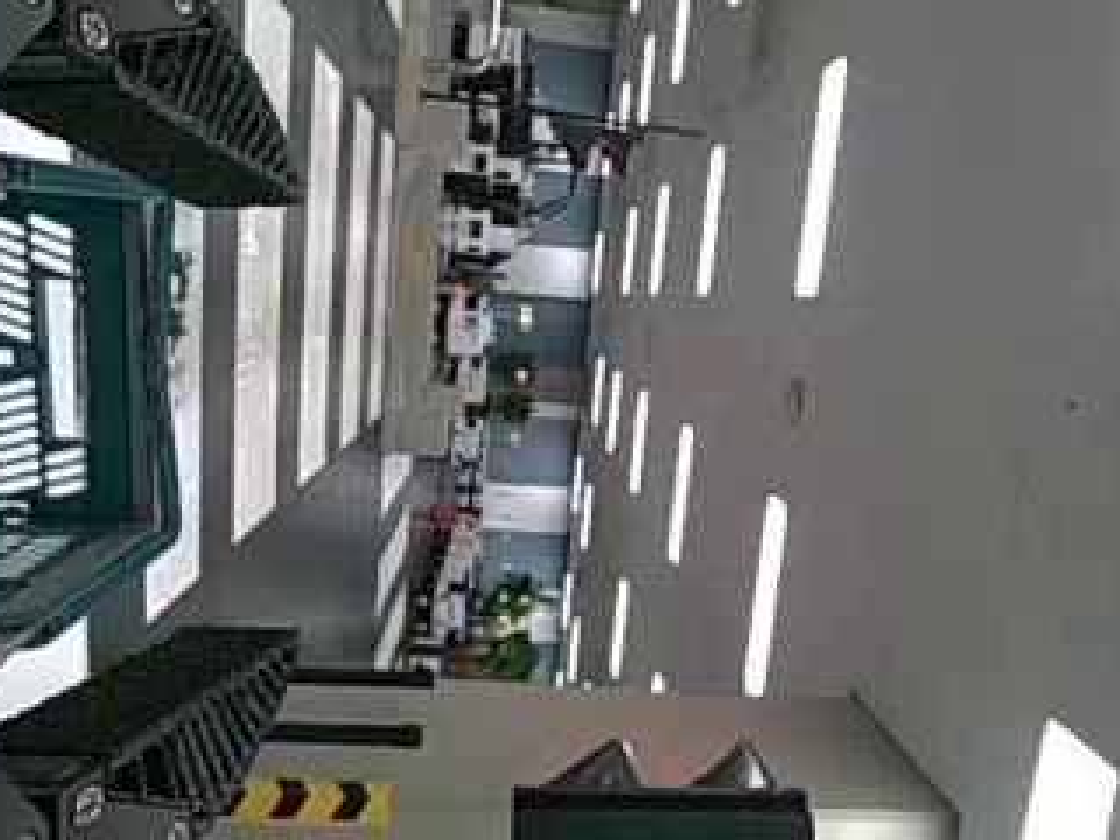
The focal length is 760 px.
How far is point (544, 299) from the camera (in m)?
13.14
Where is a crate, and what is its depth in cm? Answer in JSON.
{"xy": [26, 568], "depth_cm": 37.1}
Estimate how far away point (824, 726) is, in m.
3.02
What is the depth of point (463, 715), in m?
2.94
